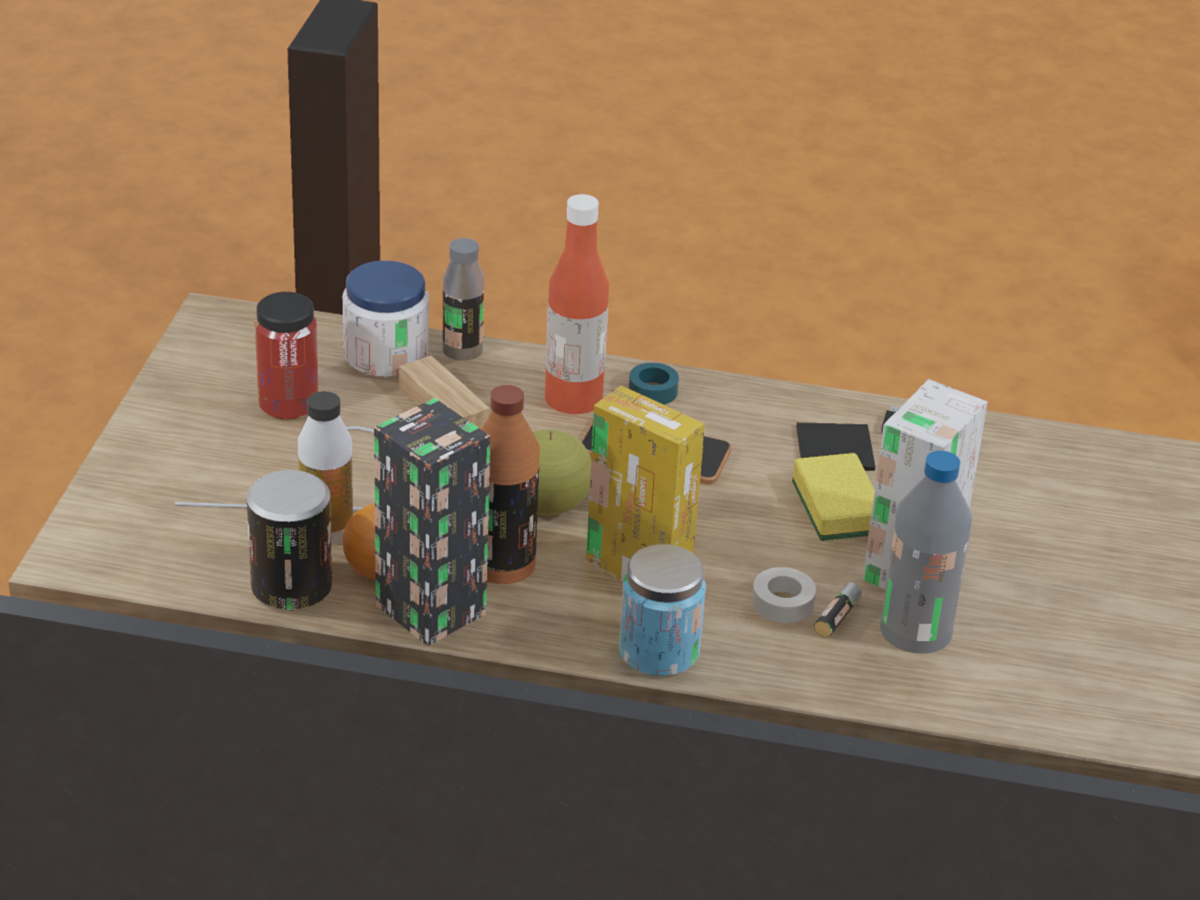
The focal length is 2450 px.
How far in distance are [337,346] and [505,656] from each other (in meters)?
0.519

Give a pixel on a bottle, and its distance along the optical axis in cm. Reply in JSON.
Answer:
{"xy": [577, 315], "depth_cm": 241.9}

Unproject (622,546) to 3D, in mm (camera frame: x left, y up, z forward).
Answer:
(-21, -89, 2253)

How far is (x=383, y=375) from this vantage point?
8.260ft

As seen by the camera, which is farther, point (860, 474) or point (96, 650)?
point (860, 474)

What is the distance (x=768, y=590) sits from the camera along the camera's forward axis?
2246 millimetres

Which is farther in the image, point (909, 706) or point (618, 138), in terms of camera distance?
point (618, 138)

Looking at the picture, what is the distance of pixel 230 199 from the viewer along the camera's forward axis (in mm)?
4432

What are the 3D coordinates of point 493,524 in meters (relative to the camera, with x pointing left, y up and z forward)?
(0.097, -0.068, 2.226)

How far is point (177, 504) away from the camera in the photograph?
2337 mm

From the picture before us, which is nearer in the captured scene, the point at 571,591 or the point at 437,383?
the point at 571,591

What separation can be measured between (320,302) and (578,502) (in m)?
1.629

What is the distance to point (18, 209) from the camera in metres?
4.371

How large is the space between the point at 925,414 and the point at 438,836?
59.4 cm

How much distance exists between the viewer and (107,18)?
16.360 ft

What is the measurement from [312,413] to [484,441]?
0.661ft

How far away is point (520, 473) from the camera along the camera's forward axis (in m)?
2.195

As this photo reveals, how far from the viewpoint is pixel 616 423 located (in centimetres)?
218.2
